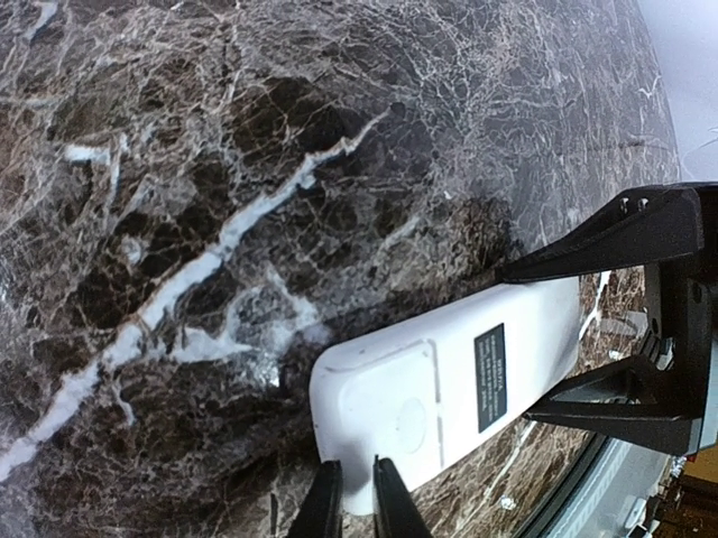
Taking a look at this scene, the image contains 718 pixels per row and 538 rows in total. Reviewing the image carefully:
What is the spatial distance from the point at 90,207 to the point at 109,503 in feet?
0.25

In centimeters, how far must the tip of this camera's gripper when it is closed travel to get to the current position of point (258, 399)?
3.4

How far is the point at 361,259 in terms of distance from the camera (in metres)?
0.11

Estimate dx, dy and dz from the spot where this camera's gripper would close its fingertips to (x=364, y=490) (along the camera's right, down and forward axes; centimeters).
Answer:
(0.2, 0.9, 0.6)

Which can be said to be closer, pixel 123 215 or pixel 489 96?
pixel 123 215

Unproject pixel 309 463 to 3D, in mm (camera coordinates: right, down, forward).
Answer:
(-12, 59, 107)

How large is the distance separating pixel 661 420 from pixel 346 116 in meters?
0.16

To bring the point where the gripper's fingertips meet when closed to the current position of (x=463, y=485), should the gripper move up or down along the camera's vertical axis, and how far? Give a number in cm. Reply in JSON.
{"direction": "down", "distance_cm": 4.3}

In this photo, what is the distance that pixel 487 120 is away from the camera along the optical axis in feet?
0.47

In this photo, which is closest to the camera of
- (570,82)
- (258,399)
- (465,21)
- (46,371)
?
(46,371)

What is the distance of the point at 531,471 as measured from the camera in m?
0.18

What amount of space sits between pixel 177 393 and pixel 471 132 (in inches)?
5.23

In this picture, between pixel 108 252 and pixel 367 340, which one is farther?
pixel 367 340

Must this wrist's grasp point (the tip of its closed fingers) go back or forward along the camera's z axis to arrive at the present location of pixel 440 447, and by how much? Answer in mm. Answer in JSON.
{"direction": "forward", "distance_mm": 18}

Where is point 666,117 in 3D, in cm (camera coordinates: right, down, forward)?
(43.0, -20.8, 36.9)

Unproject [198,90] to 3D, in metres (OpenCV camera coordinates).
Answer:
(-0.038, -0.045, 0.084)

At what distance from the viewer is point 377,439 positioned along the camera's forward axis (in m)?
0.10

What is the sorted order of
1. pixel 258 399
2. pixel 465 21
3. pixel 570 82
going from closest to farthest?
pixel 258 399
pixel 465 21
pixel 570 82

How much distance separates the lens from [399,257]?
0.12 m

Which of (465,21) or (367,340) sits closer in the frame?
(367,340)

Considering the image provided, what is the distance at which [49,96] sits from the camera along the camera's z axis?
6.4 centimetres

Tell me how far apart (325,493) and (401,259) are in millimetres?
73

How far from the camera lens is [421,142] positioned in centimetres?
12.3

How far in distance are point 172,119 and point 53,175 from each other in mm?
32

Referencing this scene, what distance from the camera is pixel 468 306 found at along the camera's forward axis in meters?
0.12

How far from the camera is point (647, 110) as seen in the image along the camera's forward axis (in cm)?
30.1

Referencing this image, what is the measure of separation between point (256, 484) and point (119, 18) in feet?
0.43
